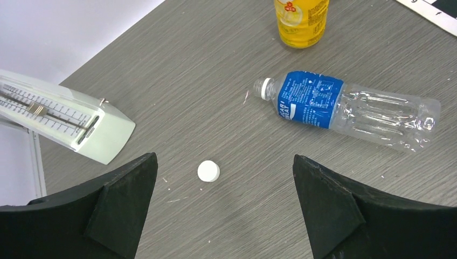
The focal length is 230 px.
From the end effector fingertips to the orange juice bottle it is 235 mm.
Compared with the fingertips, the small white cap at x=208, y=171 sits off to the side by 25 mm left.
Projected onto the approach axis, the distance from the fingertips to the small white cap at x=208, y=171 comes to 91 mm.
